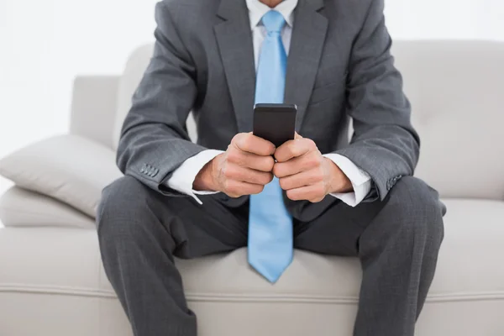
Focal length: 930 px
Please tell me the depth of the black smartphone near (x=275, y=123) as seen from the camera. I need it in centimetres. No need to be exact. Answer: 133 centimetres
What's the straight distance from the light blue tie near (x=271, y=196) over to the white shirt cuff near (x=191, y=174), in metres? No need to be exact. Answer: 0.21 metres
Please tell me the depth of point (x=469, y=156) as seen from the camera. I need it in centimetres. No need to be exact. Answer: 199 centimetres
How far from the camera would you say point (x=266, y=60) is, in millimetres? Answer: 1632 millimetres
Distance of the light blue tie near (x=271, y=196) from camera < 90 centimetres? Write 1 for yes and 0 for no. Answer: 0
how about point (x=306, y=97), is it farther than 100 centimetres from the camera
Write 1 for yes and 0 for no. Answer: 1
